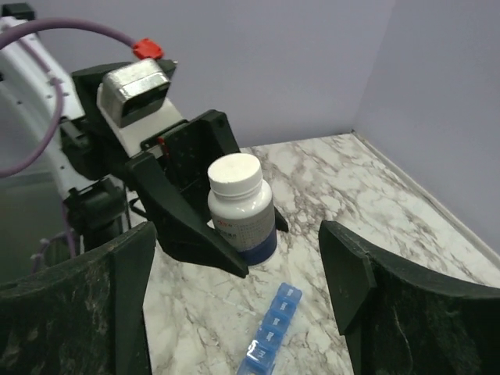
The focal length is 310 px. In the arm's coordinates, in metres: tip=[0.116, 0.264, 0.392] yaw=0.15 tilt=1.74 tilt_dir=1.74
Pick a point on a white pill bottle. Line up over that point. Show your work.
White pill bottle: at (240, 195)
Going straight down, the gripper lands: below the image
Error right in the image ≈ 0.004 m
Error up in the image ≈ 0.058 m
Image right, in the arm's axes = (cos(yaw), sin(yaw)) = (cos(0.15), sin(0.15)) = (0.989, 0.149)
Image up, in the arm's axes = (-sin(yaw), cos(yaw)) = (-0.149, 0.989)
Move = error right × image right + error up × image up = 0.004 × (0.989, 0.149) + 0.058 × (-0.149, 0.989) = (-0.005, 0.058) m
Target = tip + move = (0.116, 0.264) + (-0.005, 0.058) = (0.111, 0.322) m
Length of the move = √((-0.005)² + 0.058²) = 0.058 m
Lined up to begin with (within 0.02 m)? 0.058 ≥ 0.02, so no
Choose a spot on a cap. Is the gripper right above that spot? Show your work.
Cap: at (235, 173)
Going straight down, the gripper lands: below the image
Error right in the image ≈ -0.001 m
Error up in the image ≈ 0.070 m
Image right, in the arm's axes = (cos(yaw), sin(yaw)) = (cos(0.15), sin(0.15)) = (0.989, 0.149)
Image up, in the arm's axes = (-sin(yaw), cos(yaw)) = (-0.149, 0.989)
Move = error right × image right + error up × image up = -0.001 × (0.989, 0.149) + 0.070 × (-0.149, 0.989) = (-0.011, 0.069) m
Target = tip + move = (0.116, 0.264) + (-0.011, 0.069) = (0.105, 0.333) m
Length of the move = √((-0.011)² + 0.069²) = 0.070 m
Lined up (within 0.02 m)? 0.070 ≥ 0.02, so no
